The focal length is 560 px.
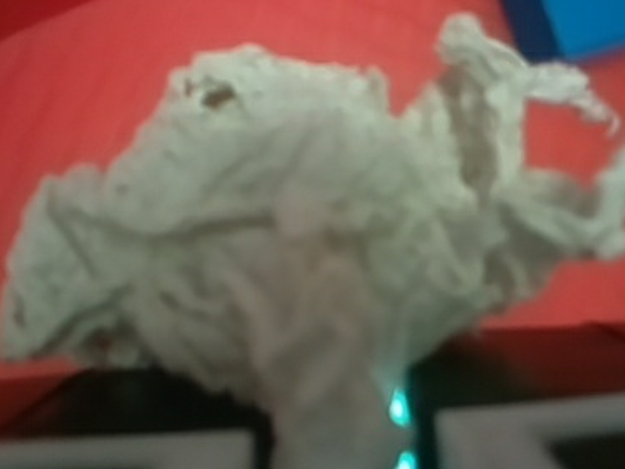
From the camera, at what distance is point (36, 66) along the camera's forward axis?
11.1 centimetres

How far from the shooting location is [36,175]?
0.364ft

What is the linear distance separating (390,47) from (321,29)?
0.60 inches

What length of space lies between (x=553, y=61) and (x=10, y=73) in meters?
0.110

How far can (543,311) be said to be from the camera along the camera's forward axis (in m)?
0.120

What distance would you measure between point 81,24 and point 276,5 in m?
0.040

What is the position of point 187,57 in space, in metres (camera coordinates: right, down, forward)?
(-0.026, -0.036, 0.112)

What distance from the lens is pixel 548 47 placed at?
0.353 feet

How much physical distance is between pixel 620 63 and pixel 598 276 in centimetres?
4.9

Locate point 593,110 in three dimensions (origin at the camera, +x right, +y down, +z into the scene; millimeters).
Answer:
(63, -28, 119)

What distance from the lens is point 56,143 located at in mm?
111

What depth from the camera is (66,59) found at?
0.364 ft

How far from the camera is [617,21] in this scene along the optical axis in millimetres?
106

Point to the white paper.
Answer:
(325,234)

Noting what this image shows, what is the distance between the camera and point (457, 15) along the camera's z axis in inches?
4.58
